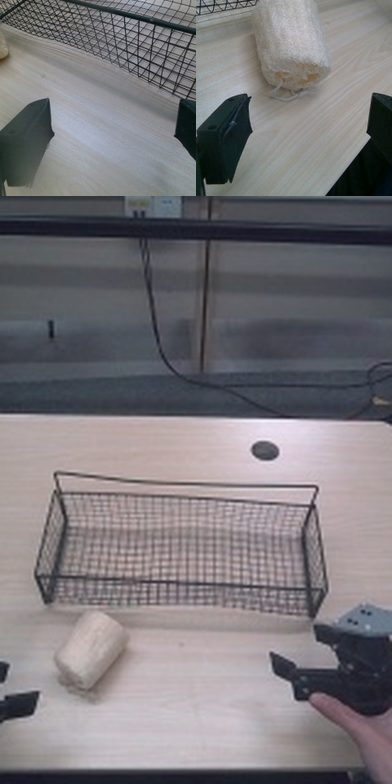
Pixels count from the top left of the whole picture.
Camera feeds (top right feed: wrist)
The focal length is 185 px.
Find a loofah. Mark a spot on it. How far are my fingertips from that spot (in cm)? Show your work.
Where the fingertips would meet: at (308, 104), depth: about 11.2 cm
Loofah: at (291, 38), depth: about 14.4 cm
Ahead = object depth - fingertip depth = 14.4 - 11.2 = 3.2 cm
Right of the fingertips: about -1.0 cm
Down from the fingertips: about -4.9 cm
Distance = sqrt(ahead^2 + right^2 + down^2) = sqrt(3.2^2 + (-1.0)^2 + (-4.9)^2) = 5.9 cm
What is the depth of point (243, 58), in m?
0.18
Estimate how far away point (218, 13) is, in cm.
19.8
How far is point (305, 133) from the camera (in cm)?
17.5
